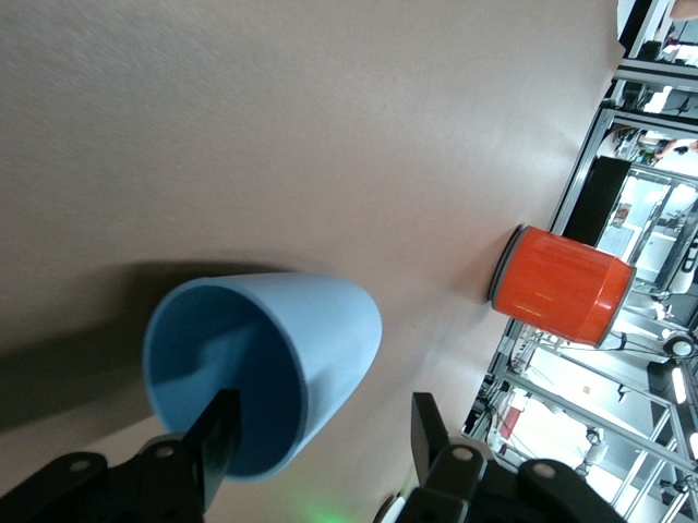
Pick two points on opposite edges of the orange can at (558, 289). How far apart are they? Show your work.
Real size ≈ 17.0 cm
Edges: (542, 329), (578, 242)
Size in pixels = √((578 − 542)² + (329 − 242)²) = 94 px
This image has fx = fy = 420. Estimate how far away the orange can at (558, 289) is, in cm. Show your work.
Depth = focal length × real size ÷ size in pixels = 420 × 17.0 ÷ 94 = 76.0 cm
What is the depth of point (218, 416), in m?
0.14
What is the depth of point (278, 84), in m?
0.18
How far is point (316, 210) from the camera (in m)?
0.24
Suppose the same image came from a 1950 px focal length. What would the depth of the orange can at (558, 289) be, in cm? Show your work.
Depth = focal length × real size ÷ size in pixels = 1950 × 17.0 ÷ 94 = 352.7 cm
